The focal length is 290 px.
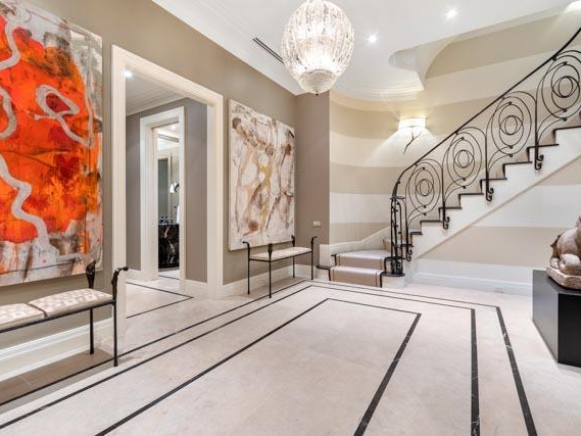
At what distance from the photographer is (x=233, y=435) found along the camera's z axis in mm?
1522

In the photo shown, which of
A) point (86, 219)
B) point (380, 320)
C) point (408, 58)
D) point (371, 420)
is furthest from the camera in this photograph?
point (408, 58)

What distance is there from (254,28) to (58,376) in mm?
4234

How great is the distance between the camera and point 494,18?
3702 mm

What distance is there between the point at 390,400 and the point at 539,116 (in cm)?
552

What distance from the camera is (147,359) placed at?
233 centimetres

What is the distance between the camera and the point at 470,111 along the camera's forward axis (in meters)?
5.44

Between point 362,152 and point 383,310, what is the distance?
3.57 m

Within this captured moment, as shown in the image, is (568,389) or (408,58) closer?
(568,389)

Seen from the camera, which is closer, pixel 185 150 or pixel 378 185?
pixel 185 150

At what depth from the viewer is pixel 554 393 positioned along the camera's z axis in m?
1.90

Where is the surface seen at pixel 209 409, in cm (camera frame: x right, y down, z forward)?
(-48, 115, 173)

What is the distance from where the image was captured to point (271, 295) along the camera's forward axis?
13.5ft

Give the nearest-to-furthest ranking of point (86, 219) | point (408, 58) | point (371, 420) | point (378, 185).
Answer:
point (371, 420) < point (86, 219) < point (408, 58) < point (378, 185)

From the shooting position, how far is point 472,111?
5430mm

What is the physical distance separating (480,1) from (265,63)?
287 centimetres

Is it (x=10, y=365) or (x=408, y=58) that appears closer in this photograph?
(x=10, y=365)

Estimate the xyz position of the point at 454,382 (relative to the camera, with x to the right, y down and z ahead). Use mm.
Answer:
(1147, 1146, 2020)

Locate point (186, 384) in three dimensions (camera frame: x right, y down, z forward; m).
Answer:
(-0.72, 1.14, 1.99)

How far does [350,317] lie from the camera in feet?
10.9

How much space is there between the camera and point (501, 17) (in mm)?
3676

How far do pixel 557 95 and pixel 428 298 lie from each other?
4.02 m

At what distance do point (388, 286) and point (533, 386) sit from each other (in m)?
2.58
